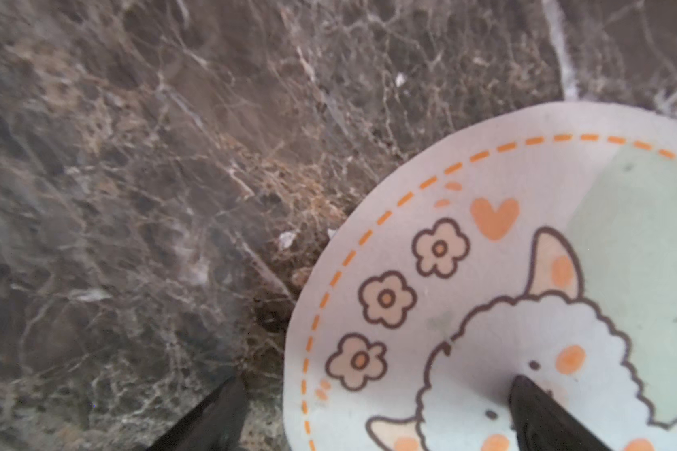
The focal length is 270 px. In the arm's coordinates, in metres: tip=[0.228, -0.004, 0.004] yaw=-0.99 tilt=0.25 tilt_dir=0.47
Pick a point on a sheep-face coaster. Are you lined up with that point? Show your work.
Sheep-face coaster: pixel (558, 252)
Spot straight below the gripper: (378, 388)
Gap right in the picture ~ 0.053 m
Gap up in the picture ~ 0.048 m
Picture right, in the arm's axes = (cos(yaw), sin(yaw)) = (cos(-0.99), sin(-0.99)) = (0.549, -0.836)
Picture up, in the arm's axes = (-sin(yaw), cos(yaw)) = (0.836, 0.549)
Move = gap right * picture right + gap up * picture up = 0.053 * (0.549, -0.836) + 0.048 * (0.836, 0.549) = (0.069, -0.018) m
New position = tip + move = (0.228, -0.004) + (0.069, -0.018) = (0.297, -0.022) m
Length of the move = sqrt(0.069**2 + (-0.018)**2) = 0.071 m
Lined up (within 0.02 m)? 0.071 >= 0.02, so no
